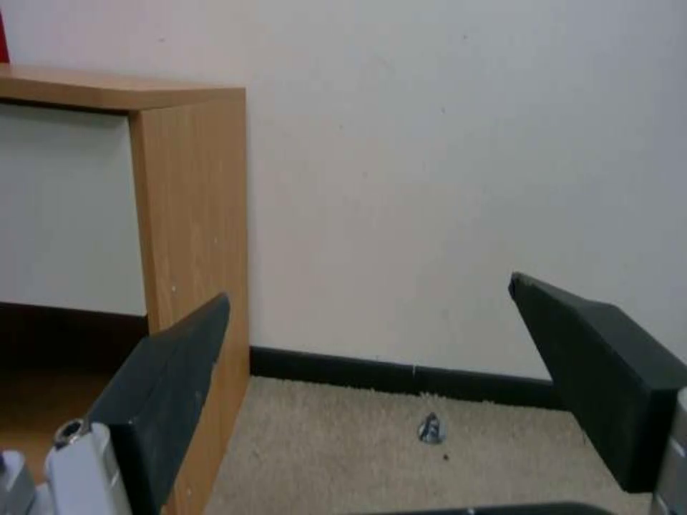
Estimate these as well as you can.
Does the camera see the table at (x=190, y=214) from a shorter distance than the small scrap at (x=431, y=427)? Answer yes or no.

Yes

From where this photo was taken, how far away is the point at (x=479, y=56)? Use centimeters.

Approximately 62.6 cm.

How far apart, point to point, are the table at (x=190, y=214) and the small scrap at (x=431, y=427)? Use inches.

Close to 21.8 in.

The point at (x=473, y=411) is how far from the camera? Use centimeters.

That's 76.1 cm.

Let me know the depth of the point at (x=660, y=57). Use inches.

It's about 24.7 in away.

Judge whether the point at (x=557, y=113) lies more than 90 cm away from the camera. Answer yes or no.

No

